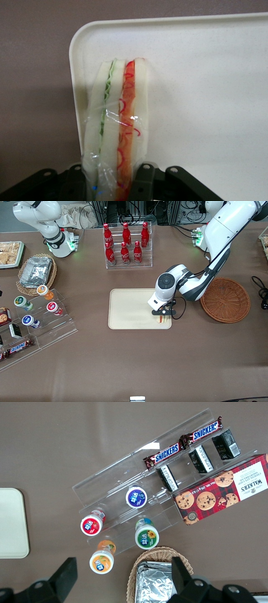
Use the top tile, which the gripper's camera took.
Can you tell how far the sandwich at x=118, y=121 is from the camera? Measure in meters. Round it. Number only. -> 0.13
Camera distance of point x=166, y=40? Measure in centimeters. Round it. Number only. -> 18
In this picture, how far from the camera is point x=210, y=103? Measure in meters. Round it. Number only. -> 0.19
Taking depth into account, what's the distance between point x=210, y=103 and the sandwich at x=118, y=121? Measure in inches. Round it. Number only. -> 5
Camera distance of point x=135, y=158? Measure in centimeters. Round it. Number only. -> 12
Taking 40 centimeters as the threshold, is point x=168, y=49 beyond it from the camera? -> no
